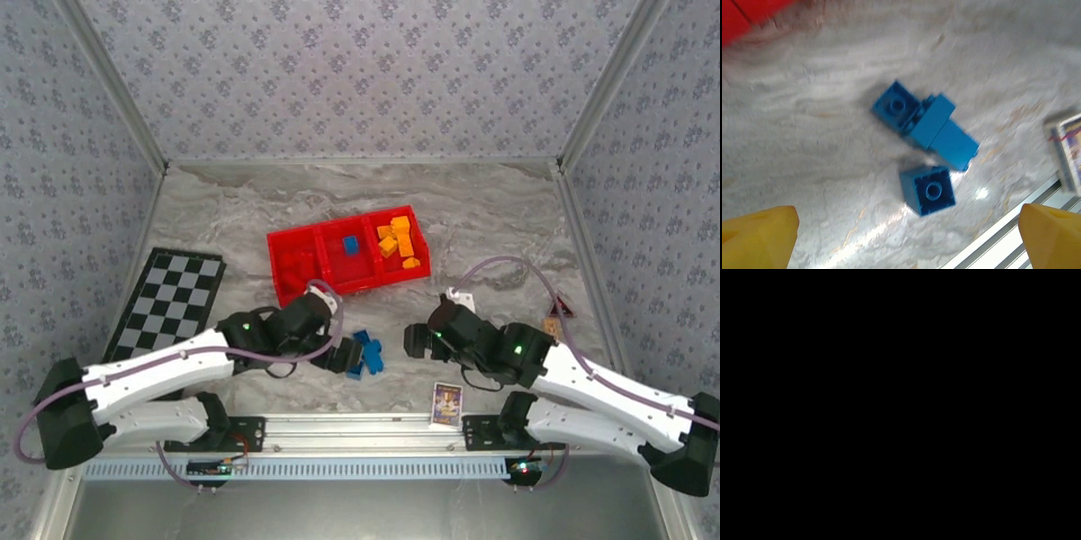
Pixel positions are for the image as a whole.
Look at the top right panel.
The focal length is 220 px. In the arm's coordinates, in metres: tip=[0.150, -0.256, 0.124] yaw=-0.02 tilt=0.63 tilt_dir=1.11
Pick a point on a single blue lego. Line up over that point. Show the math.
Single blue lego: at (929, 191)
Spot straight below the gripper: (871, 186)
Error right in the picture ≈ 0.043 m
Error up in the picture ≈ -0.001 m
Picture right, in the arm's axes = (cos(yaw), sin(yaw)) = (cos(-0.02), sin(-0.02)) = (1.000, -0.020)
Picture up, in the arm's axes = (-sin(yaw), cos(yaw)) = (0.020, 1.000)
Move = error right × picture right + error up × picture up = 0.043 × (1.000, -0.020) + (-0.001) × (0.020, 1.000) = (0.043, -0.002) m
New position = tip + move = (0.150, -0.256) + (0.043, -0.002) = (0.193, -0.258) m
Length of the move = √(0.043² + (-0.002)²) = 0.043 m
Lined up before moving (within 0.02 m)? 0.043 ≥ 0.02, so no
